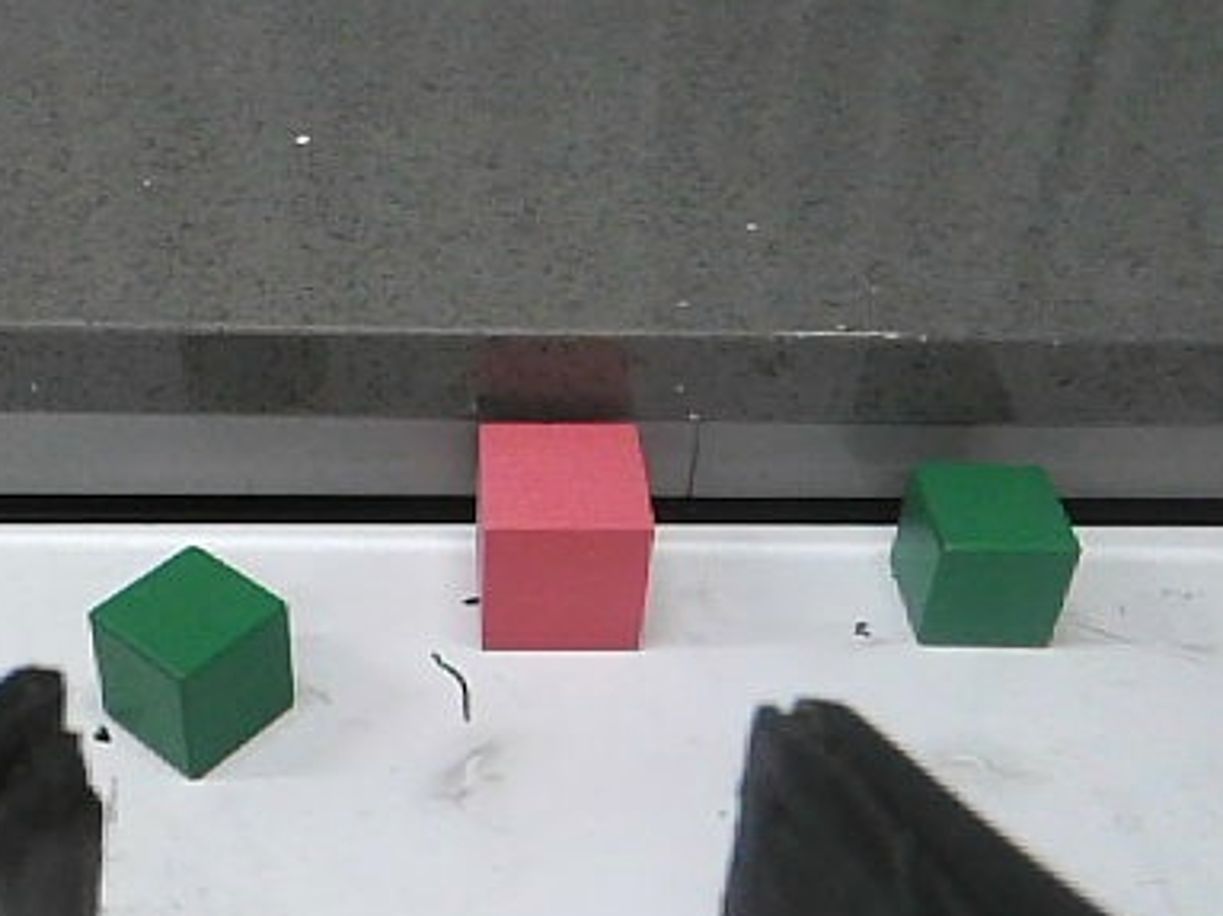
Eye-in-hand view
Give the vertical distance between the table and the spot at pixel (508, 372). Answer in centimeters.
7.6 centimetres
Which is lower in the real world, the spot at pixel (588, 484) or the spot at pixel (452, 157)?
the spot at pixel (588, 484)
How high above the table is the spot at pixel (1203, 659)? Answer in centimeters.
0.0 centimetres
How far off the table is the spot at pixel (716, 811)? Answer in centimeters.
0.0 centimetres
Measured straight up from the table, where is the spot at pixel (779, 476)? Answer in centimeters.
2.3 centimetres
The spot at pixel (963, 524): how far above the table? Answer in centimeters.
4.9 centimetres
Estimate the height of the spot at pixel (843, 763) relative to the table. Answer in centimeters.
33.4 centimetres
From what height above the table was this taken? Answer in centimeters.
41.1 centimetres
